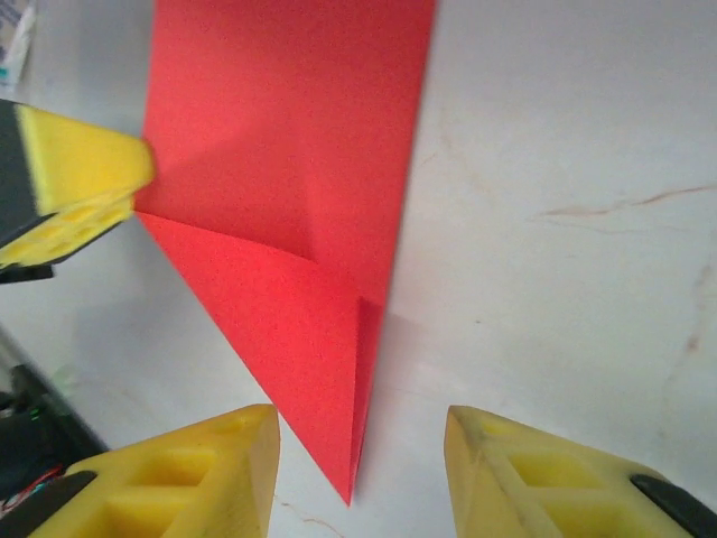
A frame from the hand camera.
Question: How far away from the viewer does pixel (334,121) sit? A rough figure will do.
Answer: 151 mm.

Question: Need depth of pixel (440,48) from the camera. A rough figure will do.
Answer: 132 mm.

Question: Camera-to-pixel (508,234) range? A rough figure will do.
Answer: 124 mm.

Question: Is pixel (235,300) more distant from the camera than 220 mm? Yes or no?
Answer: No.

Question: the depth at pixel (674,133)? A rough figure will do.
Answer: 99 mm.

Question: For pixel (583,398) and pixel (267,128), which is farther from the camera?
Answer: Pixel (267,128).

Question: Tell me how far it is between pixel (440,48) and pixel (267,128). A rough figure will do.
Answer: 65 mm.

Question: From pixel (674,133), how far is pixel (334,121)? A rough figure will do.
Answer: 98 mm.

